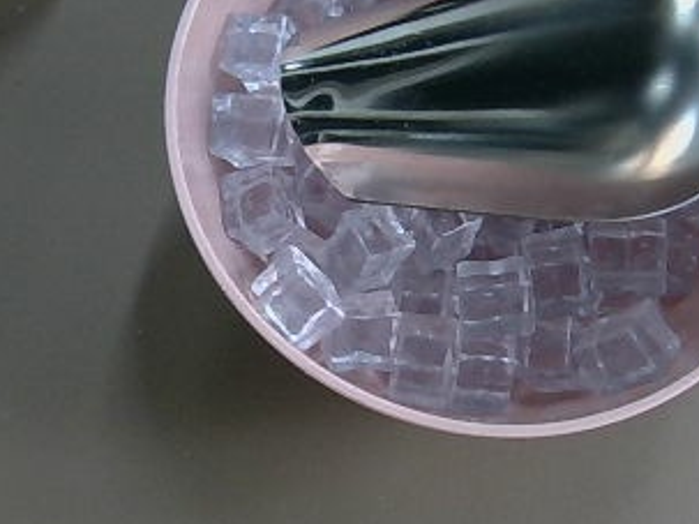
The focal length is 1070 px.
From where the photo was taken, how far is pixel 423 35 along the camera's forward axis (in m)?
0.337

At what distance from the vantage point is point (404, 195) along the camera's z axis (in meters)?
0.342

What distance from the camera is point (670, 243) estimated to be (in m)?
0.355

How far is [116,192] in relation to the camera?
16.16 inches

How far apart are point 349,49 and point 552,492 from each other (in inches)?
6.79

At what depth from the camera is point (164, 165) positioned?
1.363ft

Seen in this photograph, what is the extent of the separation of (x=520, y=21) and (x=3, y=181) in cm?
20.4

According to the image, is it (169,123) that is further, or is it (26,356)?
(26,356)

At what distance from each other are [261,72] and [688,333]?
6.24 inches

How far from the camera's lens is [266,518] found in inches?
14.77

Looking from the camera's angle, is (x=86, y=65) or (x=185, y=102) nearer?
(x=185, y=102)

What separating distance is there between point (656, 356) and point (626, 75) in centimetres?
8.7

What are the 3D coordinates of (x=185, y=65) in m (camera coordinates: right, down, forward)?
(-0.049, -0.058, 0.326)

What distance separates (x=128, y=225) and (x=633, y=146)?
7.52 inches

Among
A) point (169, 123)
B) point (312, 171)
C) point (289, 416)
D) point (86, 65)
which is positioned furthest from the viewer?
point (86, 65)

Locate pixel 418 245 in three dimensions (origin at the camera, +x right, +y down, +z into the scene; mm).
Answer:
(22, -5, 347)

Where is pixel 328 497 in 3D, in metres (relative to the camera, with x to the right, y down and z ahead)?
(-0.008, 0.085, 0.379)

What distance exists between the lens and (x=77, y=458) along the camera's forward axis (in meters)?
0.379

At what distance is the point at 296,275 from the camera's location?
0.337 metres

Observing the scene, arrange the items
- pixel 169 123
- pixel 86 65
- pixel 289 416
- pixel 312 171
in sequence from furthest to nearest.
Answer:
1. pixel 86 65
2. pixel 289 416
3. pixel 312 171
4. pixel 169 123

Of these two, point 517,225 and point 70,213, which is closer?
point 517,225

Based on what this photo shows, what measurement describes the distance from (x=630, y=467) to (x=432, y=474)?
0.242 feet

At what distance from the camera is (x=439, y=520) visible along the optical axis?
0.378 meters
